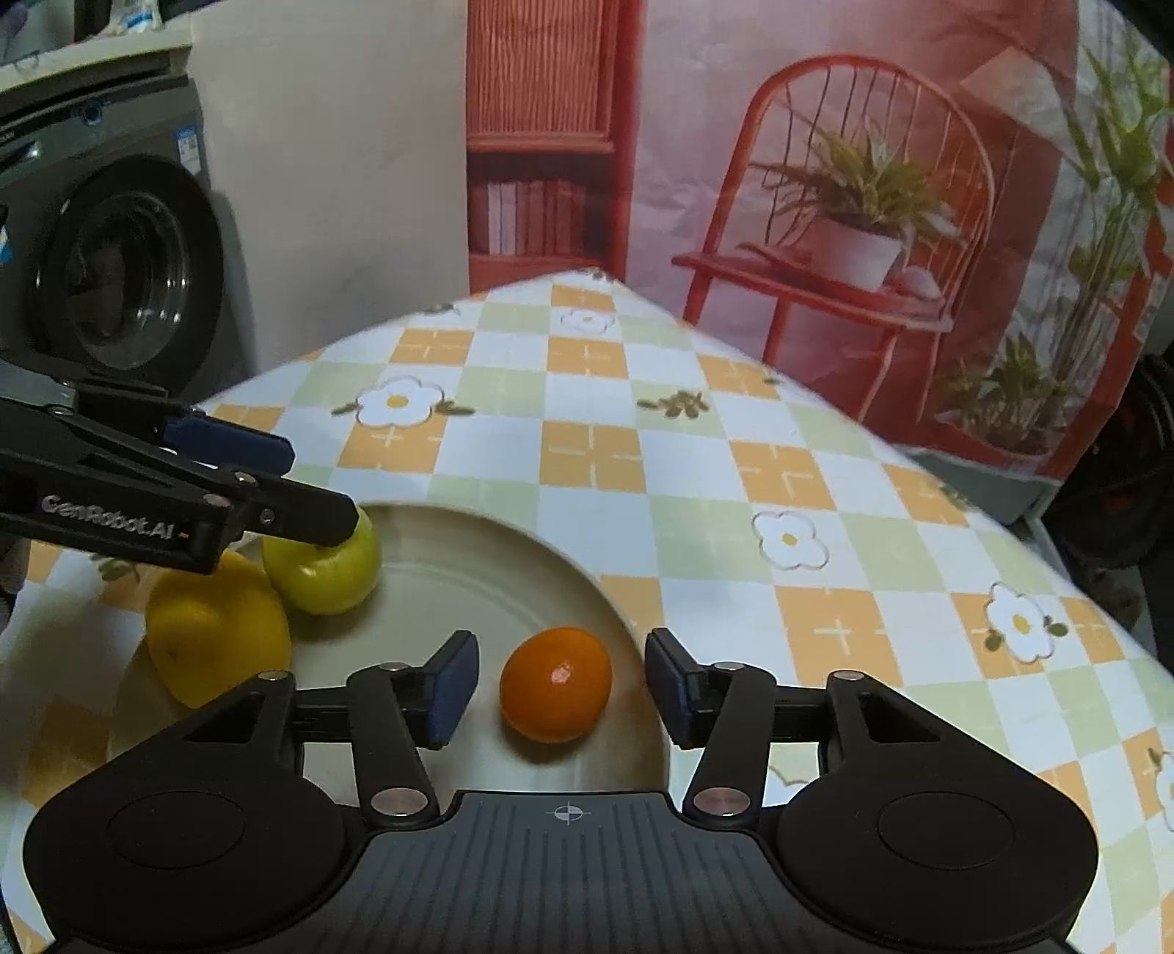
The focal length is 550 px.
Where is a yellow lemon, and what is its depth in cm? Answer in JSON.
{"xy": [217, 639], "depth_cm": 14.6}
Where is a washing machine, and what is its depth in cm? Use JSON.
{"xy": [125, 272], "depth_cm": 75.3}
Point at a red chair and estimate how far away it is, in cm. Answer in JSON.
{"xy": [807, 278], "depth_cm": 65.6}
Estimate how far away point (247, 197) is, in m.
0.869
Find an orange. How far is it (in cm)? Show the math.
Pixel: (556, 694)
Opposite edges: (500, 678), (611, 692)
Size in pixels = √((611 − 500)² + (692 − 678)²) = 112 px
True size ≈ 3.6 cm
Depth = focal length × true size ÷ size in pixels = 550 × 3.6 ÷ 112 = 17.7 cm
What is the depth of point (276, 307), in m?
1.066
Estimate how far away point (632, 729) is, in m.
0.167
